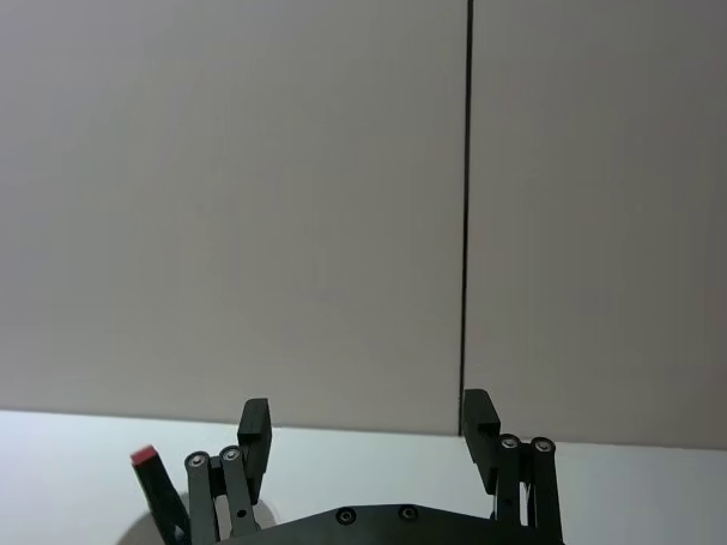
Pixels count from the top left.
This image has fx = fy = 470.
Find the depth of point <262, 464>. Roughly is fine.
6 inches

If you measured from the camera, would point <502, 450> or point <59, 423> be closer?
point <502, 450>

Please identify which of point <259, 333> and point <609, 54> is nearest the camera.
point <609, 54>

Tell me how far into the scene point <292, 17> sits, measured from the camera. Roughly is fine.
14 inches

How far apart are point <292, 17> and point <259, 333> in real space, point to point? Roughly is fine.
11 inches

